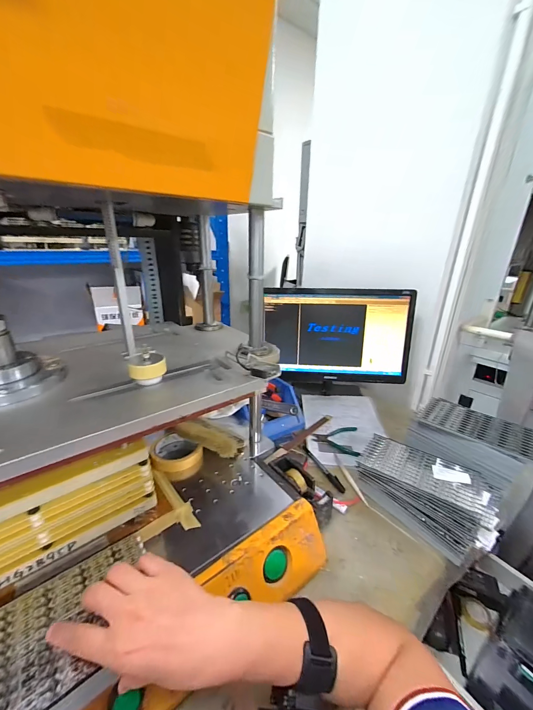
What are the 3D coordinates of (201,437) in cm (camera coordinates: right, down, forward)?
(-12.1, 15.5, 53.6)

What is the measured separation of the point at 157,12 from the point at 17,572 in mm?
560

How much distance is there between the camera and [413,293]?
30.72 inches

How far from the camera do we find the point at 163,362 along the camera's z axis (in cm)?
39.7

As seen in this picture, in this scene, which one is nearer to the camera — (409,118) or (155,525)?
(155,525)

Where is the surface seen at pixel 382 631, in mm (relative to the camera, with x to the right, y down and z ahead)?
(124, 294, 305)

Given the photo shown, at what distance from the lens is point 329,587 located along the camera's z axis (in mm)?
423

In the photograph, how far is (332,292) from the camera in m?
0.838

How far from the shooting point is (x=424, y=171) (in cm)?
81.7

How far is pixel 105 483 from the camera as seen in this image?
1.146 ft

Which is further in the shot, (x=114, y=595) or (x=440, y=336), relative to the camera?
(x=440, y=336)

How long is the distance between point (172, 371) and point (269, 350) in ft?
0.571

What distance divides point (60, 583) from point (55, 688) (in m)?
0.091

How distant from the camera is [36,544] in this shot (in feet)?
1.030

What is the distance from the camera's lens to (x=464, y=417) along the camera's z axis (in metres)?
0.607

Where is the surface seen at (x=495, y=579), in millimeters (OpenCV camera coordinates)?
(477, 468, 597)

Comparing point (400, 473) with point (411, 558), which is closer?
point (411, 558)

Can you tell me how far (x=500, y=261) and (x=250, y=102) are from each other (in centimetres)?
105.2

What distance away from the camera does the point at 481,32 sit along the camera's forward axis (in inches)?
25.02

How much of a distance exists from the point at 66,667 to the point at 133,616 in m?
0.078

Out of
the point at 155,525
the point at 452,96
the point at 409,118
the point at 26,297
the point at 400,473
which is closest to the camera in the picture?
the point at 155,525

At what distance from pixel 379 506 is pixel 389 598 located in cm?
15.4

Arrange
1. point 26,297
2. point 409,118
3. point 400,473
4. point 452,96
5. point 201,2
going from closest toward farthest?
1. point 201,2
2. point 400,473
3. point 452,96
4. point 409,118
5. point 26,297
